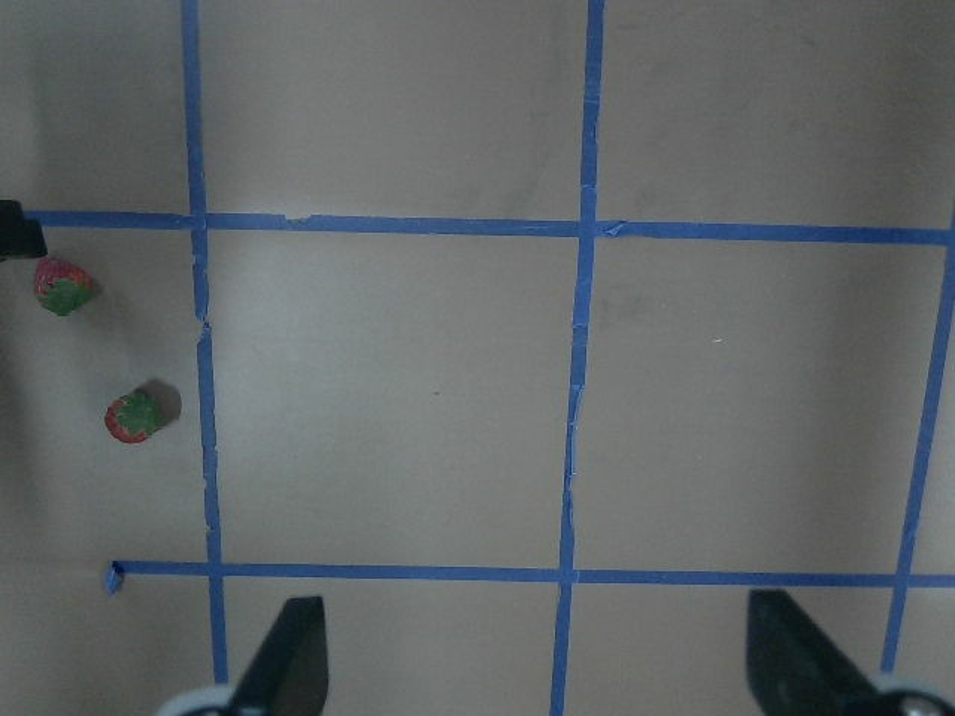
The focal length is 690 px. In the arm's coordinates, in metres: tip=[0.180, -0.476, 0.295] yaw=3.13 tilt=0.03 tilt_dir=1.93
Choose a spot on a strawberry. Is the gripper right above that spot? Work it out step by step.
Strawberry: at (61, 284)
Where the gripper would land: (497, 387)
Error right in the image ≈ -0.261 m
Error up in the image ≈ 0.075 m
Image right, in the arm's axes = (cos(yaw), sin(yaw)) = (cos(3.13), sin(3.13)) = (-1.000, 0.012)
Image up, in the arm's axes = (-sin(yaw), cos(yaw)) = (-0.012, -1.000)
Move = error right × image right + error up × image up = -0.261 × (-1.000, 0.012) + 0.075 × (-0.012, -1.000) = (0.260, -0.078) m
Target = tip + move = (0.180, -0.476) + (0.260, -0.078) = (0.440, -0.554) m
Distance to move = √(0.260² + (-0.078)²) = 0.271 m
Lined up (within 0.02 m)? 0.271 ≥ 0.02, so no
